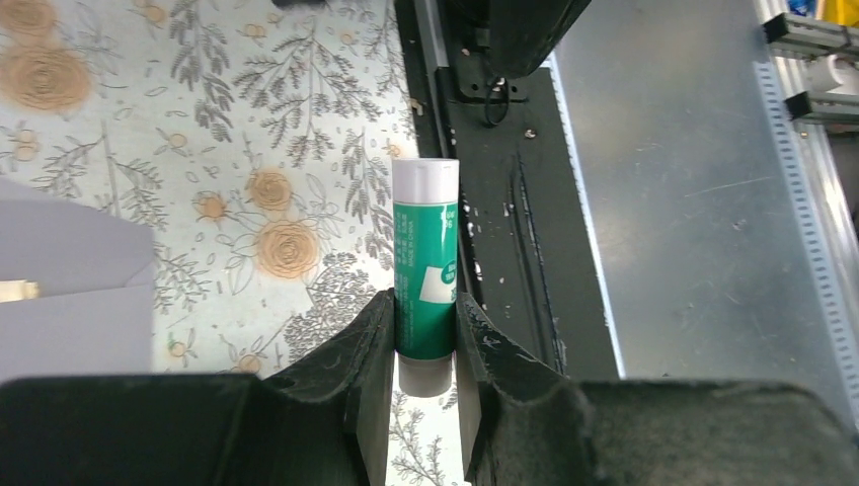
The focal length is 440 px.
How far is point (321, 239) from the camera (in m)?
0.30
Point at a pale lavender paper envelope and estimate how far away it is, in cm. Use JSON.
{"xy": [76, 331], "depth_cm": 23.7}
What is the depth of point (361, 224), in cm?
31.7
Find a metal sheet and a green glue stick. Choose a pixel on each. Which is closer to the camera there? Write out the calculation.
Metal sheet: at (717, 313), depth ≈ 44.7 cm
Green glue stick: at (424, 176), depth ≈ 12.0 cm
Comparison: 12.0 < 44.7
Closer: green glue stick
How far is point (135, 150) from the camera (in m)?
0.27
